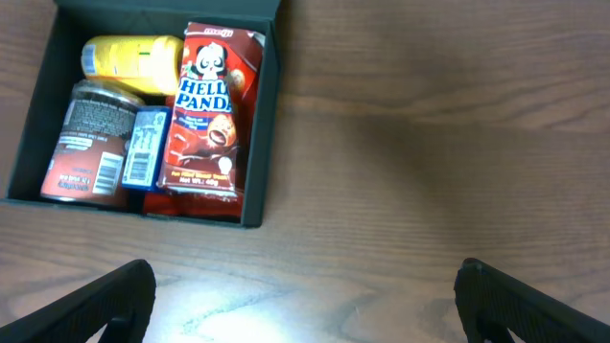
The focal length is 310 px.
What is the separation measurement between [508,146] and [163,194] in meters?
0.350

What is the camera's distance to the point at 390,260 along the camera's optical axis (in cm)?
30.9

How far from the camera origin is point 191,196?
0.906 ft

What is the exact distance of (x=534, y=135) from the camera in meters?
0.329

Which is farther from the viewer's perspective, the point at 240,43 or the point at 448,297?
the point at 448,297

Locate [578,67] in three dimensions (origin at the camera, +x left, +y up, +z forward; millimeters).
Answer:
(-302, 115, 341)

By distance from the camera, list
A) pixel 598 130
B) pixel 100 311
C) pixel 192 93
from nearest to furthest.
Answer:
pixel 100 311, pixel 192 93, pixel 598 130

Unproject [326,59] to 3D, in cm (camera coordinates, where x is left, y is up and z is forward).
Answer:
(-2.4, 12.5, 34.7)

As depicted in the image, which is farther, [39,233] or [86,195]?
[39,233]

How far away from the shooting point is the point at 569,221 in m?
0.313

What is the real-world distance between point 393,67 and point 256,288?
0.276 meters

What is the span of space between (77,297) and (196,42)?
0.236m

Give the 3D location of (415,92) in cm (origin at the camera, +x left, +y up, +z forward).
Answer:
(-12.1, 8.6, 33.9)

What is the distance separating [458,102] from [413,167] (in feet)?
0.294

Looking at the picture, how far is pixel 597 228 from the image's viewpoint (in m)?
0.311

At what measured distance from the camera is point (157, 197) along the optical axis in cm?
28.3

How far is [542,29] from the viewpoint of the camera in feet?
1.149

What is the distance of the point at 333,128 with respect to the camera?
33.3 centimetres

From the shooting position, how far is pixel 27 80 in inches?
13.63

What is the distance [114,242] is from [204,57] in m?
0.210

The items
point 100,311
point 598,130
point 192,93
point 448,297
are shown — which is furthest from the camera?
point 598,130

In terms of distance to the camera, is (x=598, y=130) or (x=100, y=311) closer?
(x=100, y=311)

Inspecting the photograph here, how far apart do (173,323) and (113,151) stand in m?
0.173
